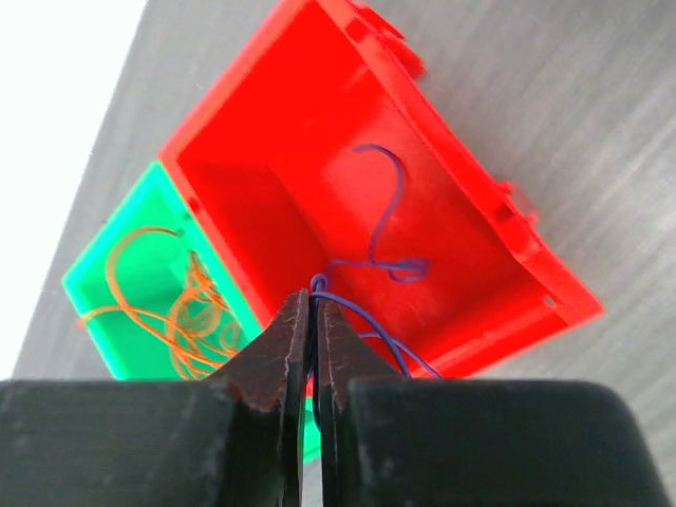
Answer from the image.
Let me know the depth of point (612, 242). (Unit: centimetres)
Approximately 21.4 centimetres.
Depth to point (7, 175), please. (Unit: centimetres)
The camera is 36.6 centimetres from point (7, 175).
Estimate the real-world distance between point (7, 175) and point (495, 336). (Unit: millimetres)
Approximately 394 millimetres.
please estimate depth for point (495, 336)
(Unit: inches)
Looks like 7.8 inches.
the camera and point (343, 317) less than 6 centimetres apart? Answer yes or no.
no
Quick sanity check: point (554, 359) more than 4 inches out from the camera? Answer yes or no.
yes
